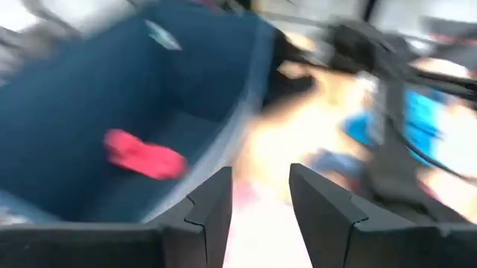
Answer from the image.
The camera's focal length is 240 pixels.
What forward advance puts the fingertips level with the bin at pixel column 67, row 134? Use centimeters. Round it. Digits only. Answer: 25
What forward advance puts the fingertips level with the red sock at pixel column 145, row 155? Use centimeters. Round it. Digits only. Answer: 35
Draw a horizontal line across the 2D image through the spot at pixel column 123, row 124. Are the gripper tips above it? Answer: no
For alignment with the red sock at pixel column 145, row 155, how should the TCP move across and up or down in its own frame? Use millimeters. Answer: left: 205, down: 149
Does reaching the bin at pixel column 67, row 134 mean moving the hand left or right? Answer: left
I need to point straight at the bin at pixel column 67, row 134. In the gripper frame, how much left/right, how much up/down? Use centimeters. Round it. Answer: left: 28, down: 7
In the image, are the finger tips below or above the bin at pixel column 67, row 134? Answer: below
